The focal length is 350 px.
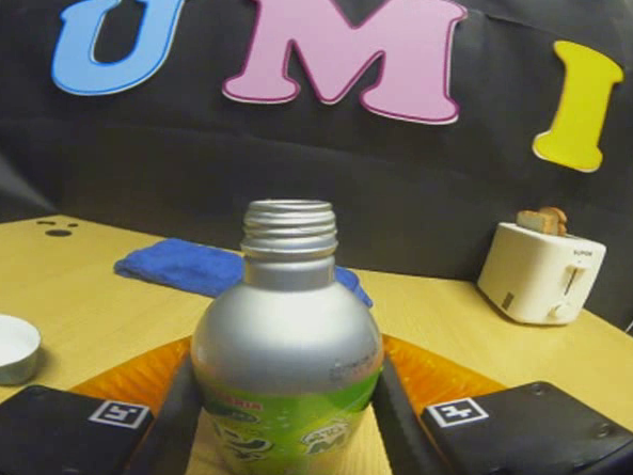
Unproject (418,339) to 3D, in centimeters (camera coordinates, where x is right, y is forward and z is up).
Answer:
(12.2, 37.1, -13.8)

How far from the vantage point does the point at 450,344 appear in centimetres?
36.6

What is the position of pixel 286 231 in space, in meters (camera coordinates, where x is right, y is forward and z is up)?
(-0.008, 0.095, 0.002)

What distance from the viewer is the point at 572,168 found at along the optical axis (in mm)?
473

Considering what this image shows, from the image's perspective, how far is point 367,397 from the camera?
0.104m

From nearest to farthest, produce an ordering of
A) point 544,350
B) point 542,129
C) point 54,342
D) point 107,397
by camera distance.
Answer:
point 107,397
point 54,342
point 544,350
point 542,129

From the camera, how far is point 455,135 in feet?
1.561

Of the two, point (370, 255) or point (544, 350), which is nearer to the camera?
point (544, 350)

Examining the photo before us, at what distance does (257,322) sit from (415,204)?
485mm

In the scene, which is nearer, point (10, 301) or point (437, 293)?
point (10, 301)

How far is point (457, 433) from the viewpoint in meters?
0.065

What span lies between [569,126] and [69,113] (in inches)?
35.68

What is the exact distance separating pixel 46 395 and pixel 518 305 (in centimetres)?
53.5

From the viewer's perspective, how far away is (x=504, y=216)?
532 mm

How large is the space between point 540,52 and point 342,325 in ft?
2.014

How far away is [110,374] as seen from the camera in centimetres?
9.2

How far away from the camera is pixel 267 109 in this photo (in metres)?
0.474

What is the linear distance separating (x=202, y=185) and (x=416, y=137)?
360 mm

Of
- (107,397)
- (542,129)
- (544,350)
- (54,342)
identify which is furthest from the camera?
(542,129)

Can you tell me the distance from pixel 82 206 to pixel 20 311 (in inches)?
14.95

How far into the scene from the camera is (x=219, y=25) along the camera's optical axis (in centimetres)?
41.3

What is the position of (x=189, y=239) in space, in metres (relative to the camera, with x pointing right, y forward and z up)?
(-0.233, 0.594, -0.007)

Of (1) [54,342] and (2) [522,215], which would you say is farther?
(2) [522,215]
